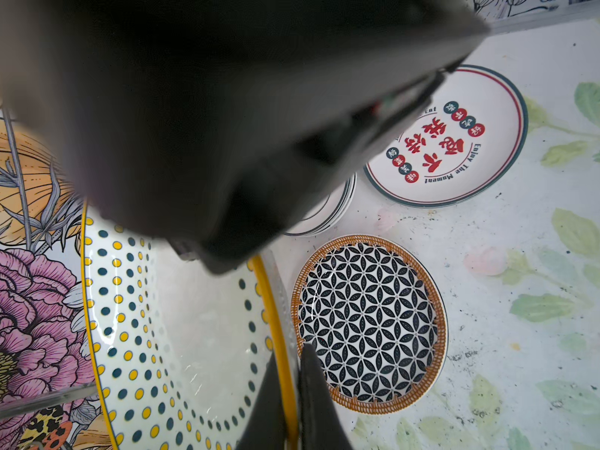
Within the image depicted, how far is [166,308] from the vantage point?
6.79 inches

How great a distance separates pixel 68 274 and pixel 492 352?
60.7 centimetres

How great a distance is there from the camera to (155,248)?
174mm

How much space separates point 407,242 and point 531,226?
13.5 cm

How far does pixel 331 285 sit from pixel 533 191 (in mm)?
275

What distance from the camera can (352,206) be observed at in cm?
42.5

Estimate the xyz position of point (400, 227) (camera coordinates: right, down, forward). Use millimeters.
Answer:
(148, 2, 378)

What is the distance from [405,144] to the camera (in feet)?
1.275

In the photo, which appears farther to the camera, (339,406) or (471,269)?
(339,406)

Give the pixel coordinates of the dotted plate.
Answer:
(183, 331)

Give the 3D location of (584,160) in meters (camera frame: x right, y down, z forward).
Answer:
(0.319, -0.068, 0.290)

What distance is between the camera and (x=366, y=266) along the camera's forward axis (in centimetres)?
37.2

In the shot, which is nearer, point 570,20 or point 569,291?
point 569,291

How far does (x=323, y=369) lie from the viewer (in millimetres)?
356

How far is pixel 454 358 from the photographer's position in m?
0.312

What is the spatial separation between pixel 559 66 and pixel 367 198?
0.907ft

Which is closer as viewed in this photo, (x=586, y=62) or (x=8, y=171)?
(x=586, y=62)

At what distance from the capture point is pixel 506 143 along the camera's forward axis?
0.313 meters
